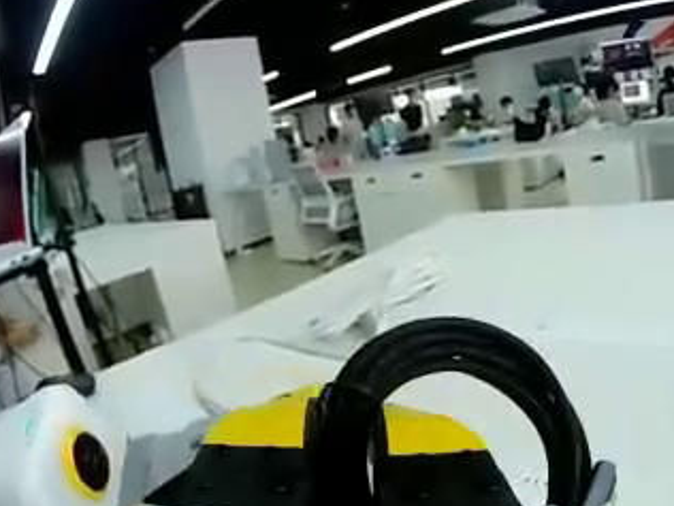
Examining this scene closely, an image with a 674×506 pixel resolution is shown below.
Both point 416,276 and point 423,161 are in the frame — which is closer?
point 416,276

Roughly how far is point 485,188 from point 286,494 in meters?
3.038

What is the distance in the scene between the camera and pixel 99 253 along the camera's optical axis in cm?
219.1

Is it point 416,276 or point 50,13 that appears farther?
point 50,13

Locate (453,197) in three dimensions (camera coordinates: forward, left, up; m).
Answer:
(2.766, -0.733, 0.343)

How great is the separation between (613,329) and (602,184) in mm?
1942

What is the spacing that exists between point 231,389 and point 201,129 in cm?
433.0

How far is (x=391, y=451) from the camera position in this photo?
8.9cm

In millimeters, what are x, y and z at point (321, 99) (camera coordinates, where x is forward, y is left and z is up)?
(5084, 193, 1799)

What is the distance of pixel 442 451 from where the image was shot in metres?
0.087

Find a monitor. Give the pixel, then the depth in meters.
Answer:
[3,184], 0.726 meters

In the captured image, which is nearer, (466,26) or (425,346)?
(425,346)

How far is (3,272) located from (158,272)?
1499 millimetres

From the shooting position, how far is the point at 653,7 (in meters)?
3.735

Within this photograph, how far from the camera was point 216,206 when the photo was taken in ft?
14.845

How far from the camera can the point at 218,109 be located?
446.3cm

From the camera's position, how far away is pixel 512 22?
4.365 m

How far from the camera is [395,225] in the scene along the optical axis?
307.8 centimetres
